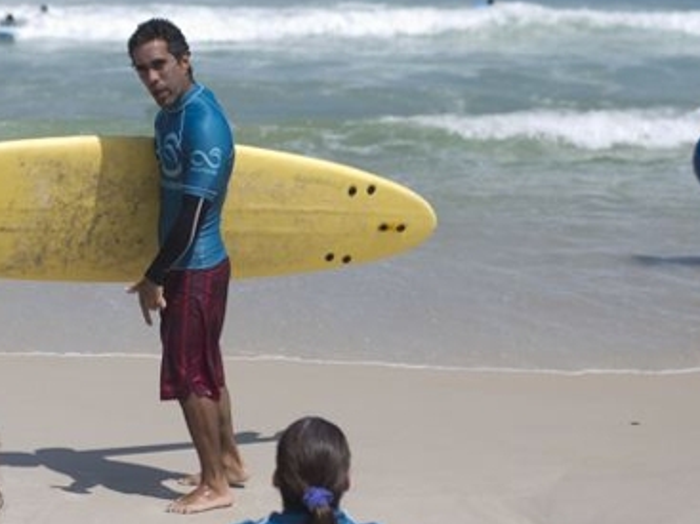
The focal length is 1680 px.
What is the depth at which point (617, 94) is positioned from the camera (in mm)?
20807

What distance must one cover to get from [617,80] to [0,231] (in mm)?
16479

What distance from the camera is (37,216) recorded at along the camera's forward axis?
275 inches

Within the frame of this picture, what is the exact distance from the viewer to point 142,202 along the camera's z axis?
279 inches

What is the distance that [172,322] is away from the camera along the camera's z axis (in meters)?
6.19

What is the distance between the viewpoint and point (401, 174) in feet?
46.8

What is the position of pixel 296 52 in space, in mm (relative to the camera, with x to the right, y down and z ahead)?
(-873, -3388, 27295)

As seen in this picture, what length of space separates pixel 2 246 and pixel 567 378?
2723mm

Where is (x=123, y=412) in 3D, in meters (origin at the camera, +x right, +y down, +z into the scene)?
(-0.99, 0.65, 7.24)

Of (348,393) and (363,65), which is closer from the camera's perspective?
(348,393)

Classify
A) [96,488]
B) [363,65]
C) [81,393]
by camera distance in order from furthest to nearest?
[363,65] → [81,393] → [96,488]

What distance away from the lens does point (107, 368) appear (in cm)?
788

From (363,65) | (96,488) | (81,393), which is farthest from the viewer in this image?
(363,65)

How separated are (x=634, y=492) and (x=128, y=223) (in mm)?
2389

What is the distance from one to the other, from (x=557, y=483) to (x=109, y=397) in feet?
7.17

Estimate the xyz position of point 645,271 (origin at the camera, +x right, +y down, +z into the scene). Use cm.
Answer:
(183, 6, 1058)

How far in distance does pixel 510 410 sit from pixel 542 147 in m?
8.93

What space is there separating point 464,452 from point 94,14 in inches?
1064

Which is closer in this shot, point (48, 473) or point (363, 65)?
point (48, 473)

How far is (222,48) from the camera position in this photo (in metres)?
28.3

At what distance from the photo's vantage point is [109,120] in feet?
58.0

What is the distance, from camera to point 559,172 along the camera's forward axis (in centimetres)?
1464

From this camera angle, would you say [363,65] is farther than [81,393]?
Yes
